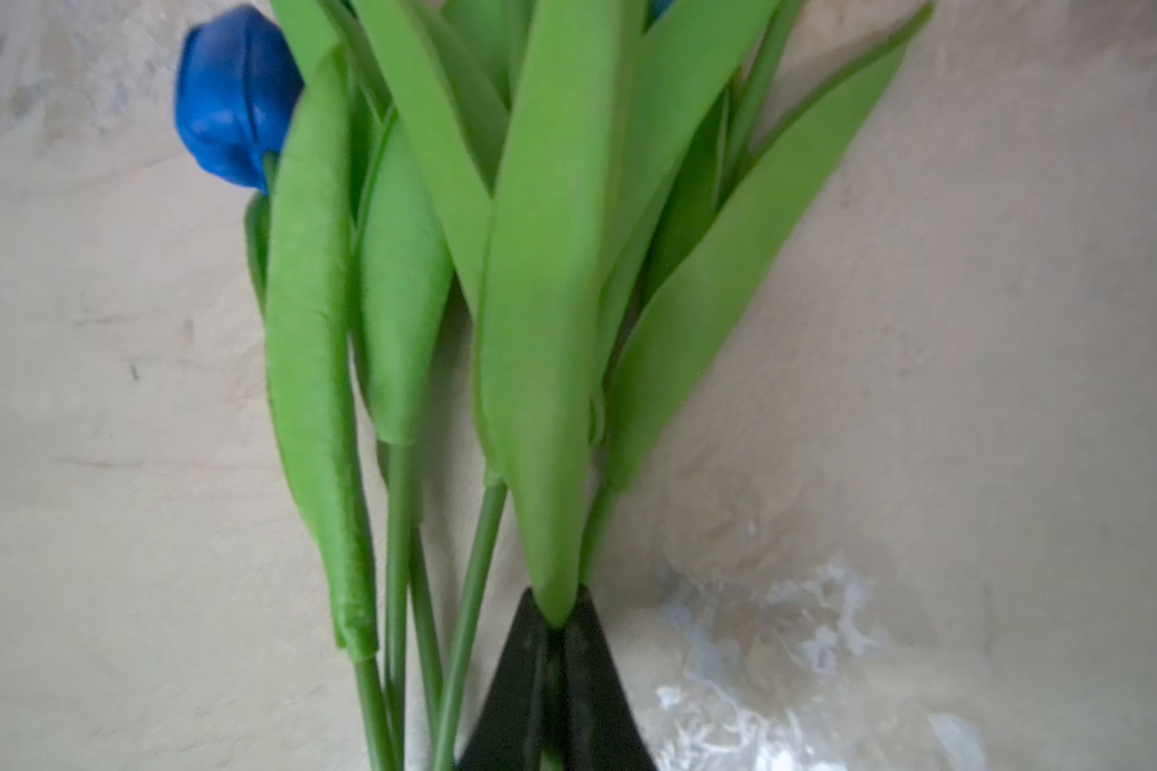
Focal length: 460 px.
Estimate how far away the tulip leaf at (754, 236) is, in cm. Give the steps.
Real size ~ 1.5 cm
Edge pixels: (719, 214), (777, 251)
Size in pixels = sqrt((777 - 719)**2 + (251 - 214)**2) = 69 px
Depth = focal length * real size / size in pixels = 460 * 1.5 / 69 = 10.0 cm
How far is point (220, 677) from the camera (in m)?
0.132
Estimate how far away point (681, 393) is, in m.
0.099
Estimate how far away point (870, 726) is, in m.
0.095
